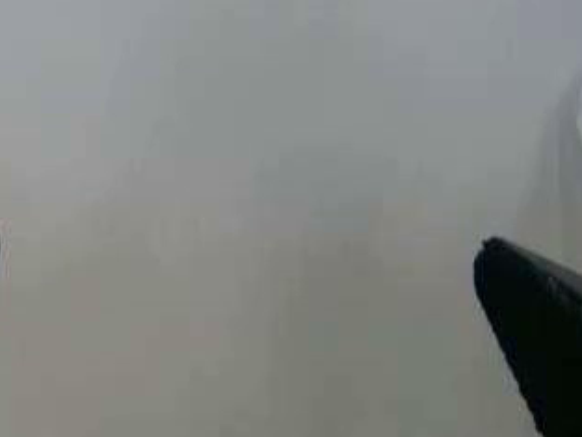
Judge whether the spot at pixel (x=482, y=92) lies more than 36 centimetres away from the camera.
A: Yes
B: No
A: Yes
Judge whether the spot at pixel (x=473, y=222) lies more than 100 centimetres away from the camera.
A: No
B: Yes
A: No
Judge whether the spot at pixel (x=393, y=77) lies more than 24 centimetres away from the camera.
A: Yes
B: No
A: Yes
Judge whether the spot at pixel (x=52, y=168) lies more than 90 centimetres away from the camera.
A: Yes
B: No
B: No
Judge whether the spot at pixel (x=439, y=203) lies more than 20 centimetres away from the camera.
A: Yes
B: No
A: Yes
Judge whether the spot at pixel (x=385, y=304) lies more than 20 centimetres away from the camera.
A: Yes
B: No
A: Yes
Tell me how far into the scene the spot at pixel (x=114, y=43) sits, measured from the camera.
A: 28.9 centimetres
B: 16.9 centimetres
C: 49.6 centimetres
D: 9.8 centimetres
C: 49.6 centimetres
